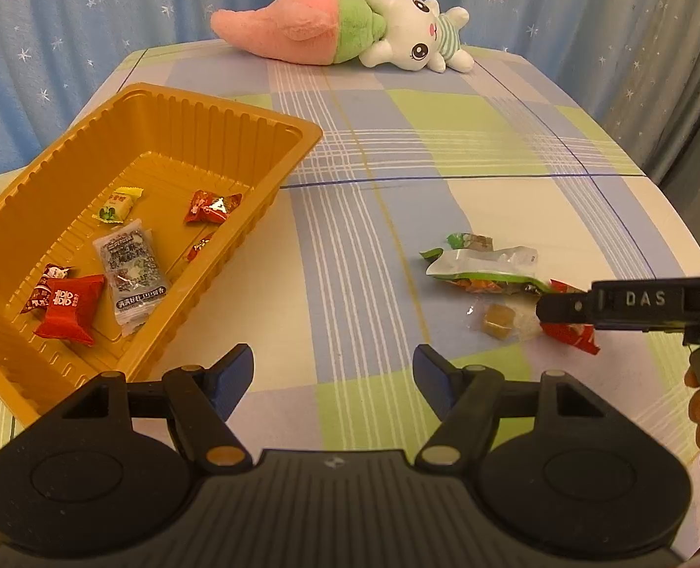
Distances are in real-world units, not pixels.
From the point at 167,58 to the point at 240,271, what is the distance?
1.541 feet

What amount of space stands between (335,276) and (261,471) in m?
0.211

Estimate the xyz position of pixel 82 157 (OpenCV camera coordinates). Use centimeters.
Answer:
(-23.6, -10.9, 24.8)

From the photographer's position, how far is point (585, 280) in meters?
0.287

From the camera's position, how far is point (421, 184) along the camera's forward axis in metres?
0.330

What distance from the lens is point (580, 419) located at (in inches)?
2.59

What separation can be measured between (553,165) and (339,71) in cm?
31.3

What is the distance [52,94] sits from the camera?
0.519 meters

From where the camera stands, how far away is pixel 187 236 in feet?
0.871

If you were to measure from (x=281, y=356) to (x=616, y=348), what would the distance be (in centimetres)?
27.2

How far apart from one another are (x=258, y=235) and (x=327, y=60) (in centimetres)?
30.8

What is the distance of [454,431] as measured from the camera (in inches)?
2.74

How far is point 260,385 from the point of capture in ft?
0.700

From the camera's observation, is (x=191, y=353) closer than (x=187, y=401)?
No

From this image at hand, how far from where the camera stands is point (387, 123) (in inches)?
15.06

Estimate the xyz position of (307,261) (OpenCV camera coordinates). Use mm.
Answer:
(-31, -16, 269)

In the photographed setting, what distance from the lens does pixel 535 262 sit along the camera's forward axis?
0.914 feet

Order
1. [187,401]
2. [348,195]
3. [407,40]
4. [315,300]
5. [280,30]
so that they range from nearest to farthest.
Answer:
[187,401] < [315,300] < [348,195] < [280,30] < [407,40]

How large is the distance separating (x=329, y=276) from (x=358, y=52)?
1.127 feet

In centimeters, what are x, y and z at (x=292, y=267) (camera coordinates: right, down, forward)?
(-4.2, -1.2, 26.4)

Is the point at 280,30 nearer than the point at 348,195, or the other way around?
the point at 348,195

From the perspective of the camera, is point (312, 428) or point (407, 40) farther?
point (407, 40)

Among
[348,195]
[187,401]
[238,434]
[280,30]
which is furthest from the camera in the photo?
[280,30]
